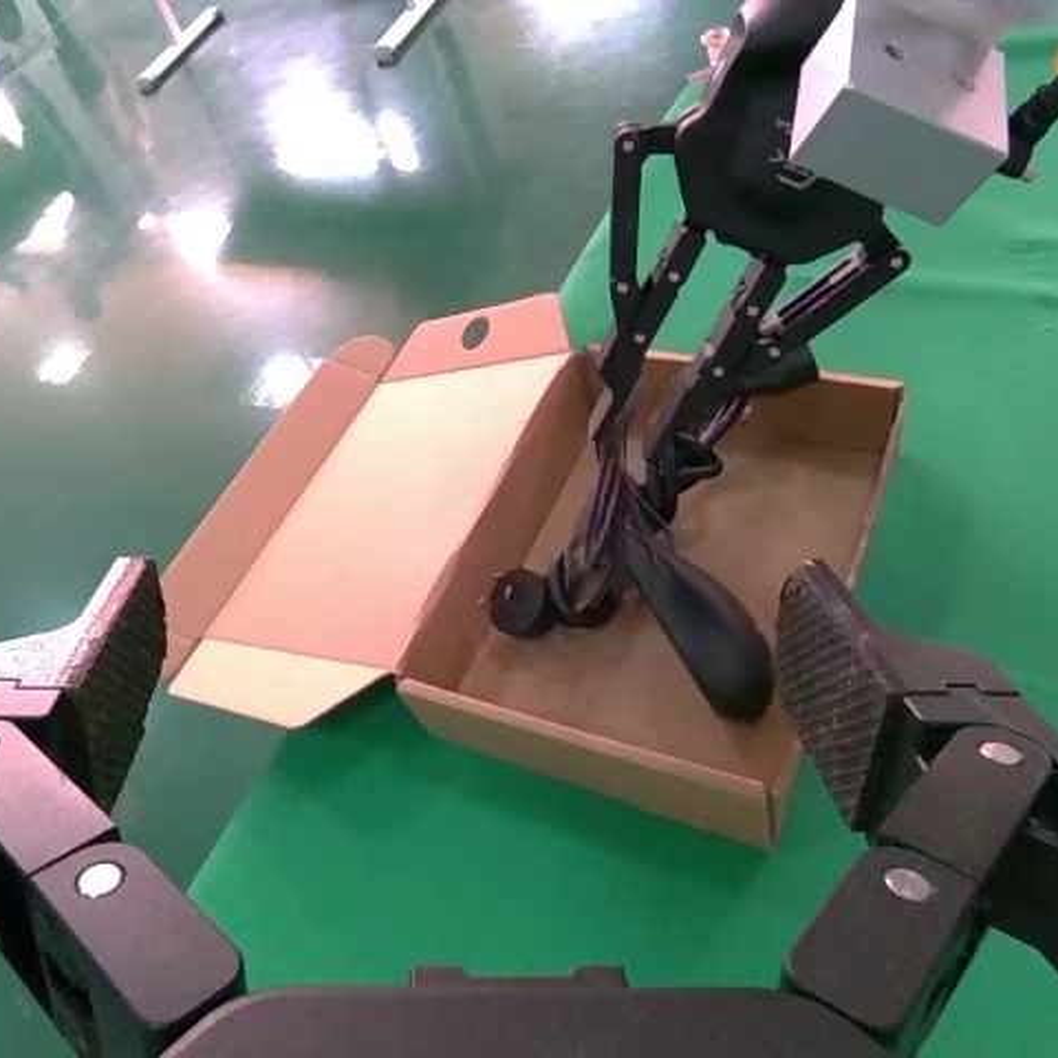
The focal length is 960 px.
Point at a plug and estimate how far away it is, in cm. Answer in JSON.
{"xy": [514, 598], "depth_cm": 50.7}
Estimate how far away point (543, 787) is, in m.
0.467
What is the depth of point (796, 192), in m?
0.342
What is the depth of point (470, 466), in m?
0.584
